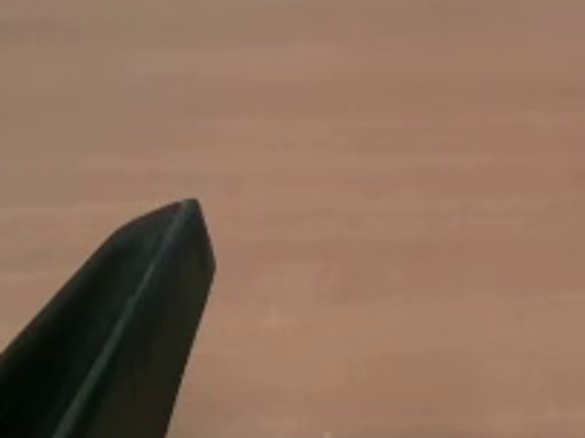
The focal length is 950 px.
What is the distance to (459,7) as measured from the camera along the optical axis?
0.687m

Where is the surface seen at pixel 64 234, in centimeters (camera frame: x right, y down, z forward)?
(-12.0, 0.9, 54.8)

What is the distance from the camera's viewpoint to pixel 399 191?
1.747ft

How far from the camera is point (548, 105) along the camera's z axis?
57.6cm

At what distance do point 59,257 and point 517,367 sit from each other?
0.251 meters

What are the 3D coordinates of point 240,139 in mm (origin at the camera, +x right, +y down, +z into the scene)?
(-28, -48, 594)

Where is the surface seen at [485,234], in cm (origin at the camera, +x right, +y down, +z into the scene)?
(10.3, 0.8, 49.4)

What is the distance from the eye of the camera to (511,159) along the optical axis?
538 mm

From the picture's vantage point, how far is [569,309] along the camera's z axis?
1.451ft

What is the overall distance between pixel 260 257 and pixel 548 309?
15.5 centimetres

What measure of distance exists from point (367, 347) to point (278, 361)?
42mm

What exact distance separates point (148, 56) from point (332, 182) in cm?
20.4

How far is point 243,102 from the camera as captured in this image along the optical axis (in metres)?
0.625

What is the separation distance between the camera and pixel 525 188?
1.699 ft

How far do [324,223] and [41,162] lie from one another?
0.188 meters

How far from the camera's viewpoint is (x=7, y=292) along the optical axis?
1.699 feet

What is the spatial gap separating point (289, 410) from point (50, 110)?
1.018ft

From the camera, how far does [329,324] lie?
462 mm
